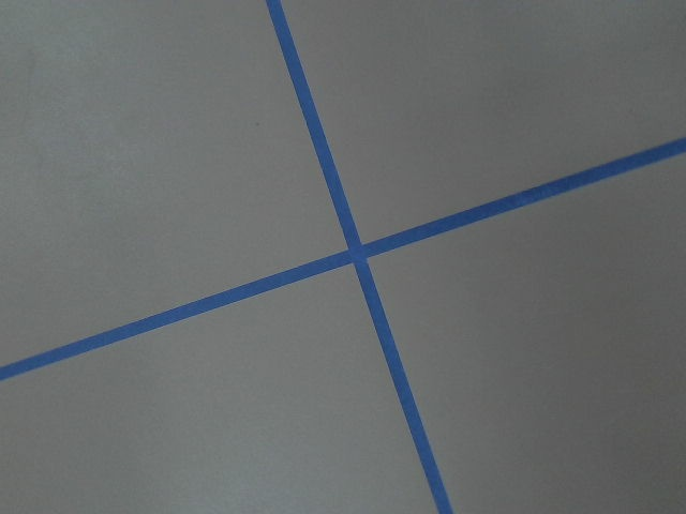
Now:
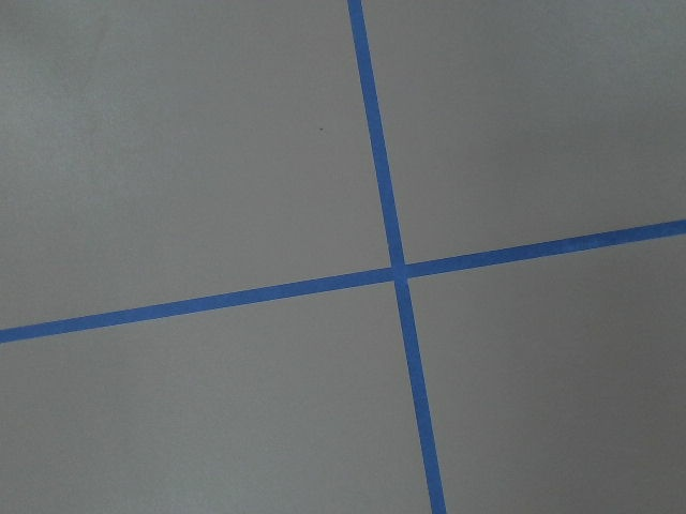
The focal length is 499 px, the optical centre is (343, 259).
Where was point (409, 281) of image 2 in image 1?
[369, 260]
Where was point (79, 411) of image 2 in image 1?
[80, 434]
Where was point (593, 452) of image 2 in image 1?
[576, 400]
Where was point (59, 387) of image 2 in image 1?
[57, 414]
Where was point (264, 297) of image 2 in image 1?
[231, 299]
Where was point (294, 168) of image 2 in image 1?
[238, 168]
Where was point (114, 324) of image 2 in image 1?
[95, 348]
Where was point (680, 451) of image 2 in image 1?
[664, 386]
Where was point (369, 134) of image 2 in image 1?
[305, 121]
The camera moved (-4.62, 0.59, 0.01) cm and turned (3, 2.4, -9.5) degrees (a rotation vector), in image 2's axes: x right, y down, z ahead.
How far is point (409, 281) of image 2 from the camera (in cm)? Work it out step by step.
Same point in image 1: (369, 260)
Lens distortion: small
Corrected for the turn = (369, 260) rotated by (-3, -2.4, 9.5) degrees = (346, 289)
Shift in x = 346 − 409 = -63 px
Pixels from centre = 346 − 343 = 3 px
Depth = (focal length × move right − pixels from centre × move ahead) ÷ shift = (499 × (-4.62) − 3 × 0.01) ÷ (-63) = (-2305.38 − 0.03) ÷ (-63) = -2305.41 ÷ (-63) = 36.6 cm
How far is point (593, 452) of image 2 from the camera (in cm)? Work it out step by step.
Same point in image 1: (576, 400)
Lens distortion: small
Corrected for the turn = (576, 400) rotated by (-3, -2.4, 9.5) degrees = (527, 461)
Shift in x = 527 − 593 = -66 px
Pixels from centre = 527 − 343 = 184 px
Depth = (focal length × move right − pixels from centre × move ahead) ÷ shift = (499 × (-4.62) − 184 × 0.01) ÷ (-66) = (-2305.38 − 1.84) ÷ (-66) = -2307.22 ÷ (-66) = 35.0 cm
